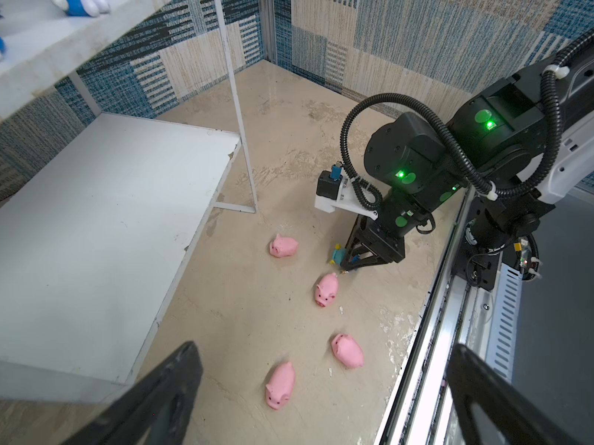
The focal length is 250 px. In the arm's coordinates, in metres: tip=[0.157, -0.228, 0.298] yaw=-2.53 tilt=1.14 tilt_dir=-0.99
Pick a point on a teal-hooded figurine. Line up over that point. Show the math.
Teal-hooded figurine: pixel (337, 255)
Spot straight below the gripper: (308, 406)
Gap right in the image ~ 0.039 m
Gap up in the image ~ 0.190 m
Image right, in the arm's axes = (cos(yaw), sin(yaw)) = (cos(-2.53), sin(-2.53)) = (-0.819, -0.574)
Image up, in the arm's axes = (-sin(yaw), cos(yaw)) = (0.574, -0.819)
Move = gap right * image right + gap up * image up = 0.039 * (-0.819, -0.574) + 0.190 * (0.574, -0.819) = (0.077, -0.178) m
Goal = tip + move = (0.157, -0.228) + (0.077, -0.178) = (0.234, -0.406) m
Length of the move = sqrt(0.077**2 + (-0.178)**2) = 0.194 m
Already lined up (within 0.02 m)? 0.194 >= 0.02, so no
